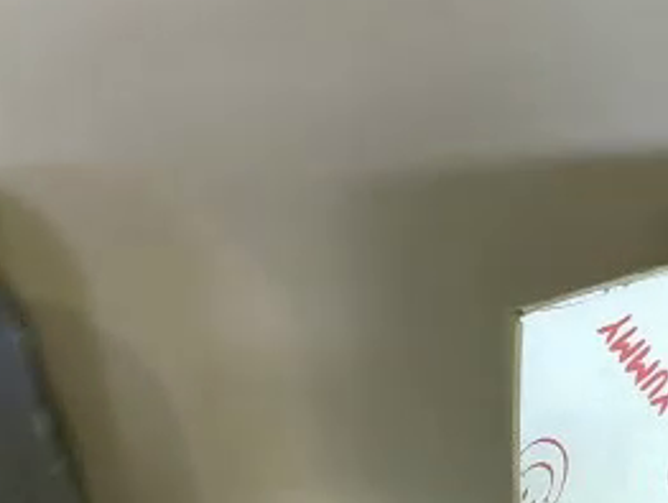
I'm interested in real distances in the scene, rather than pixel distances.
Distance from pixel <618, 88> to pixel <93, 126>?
4.4 inches
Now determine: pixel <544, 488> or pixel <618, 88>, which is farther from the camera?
pixel <618, 88>
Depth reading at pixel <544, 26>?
7.3 inches
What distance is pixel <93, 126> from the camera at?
7.8 inches
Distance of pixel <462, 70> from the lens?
7.4 inches
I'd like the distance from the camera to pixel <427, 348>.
8.0 inches
